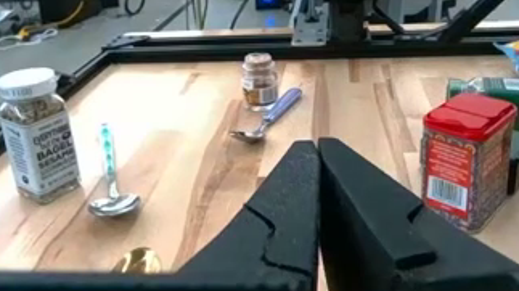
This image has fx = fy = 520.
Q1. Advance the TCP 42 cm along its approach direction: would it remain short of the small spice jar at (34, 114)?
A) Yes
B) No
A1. B) No

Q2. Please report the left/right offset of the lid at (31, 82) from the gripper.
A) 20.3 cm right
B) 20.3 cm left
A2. B) 20.3 cm left

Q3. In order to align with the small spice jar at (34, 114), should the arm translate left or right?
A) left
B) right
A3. A) left

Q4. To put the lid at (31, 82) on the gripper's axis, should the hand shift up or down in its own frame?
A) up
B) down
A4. B) down

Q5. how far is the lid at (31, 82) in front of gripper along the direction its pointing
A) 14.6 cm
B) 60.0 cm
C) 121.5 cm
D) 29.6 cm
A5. D) 29.6 cm

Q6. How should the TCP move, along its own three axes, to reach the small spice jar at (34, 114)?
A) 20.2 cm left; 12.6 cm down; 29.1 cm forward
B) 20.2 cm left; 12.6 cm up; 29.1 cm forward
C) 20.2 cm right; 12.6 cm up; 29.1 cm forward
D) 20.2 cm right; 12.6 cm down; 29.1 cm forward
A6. A) 20.2 cm left; 12.6 cm down; 29.1 cm forward

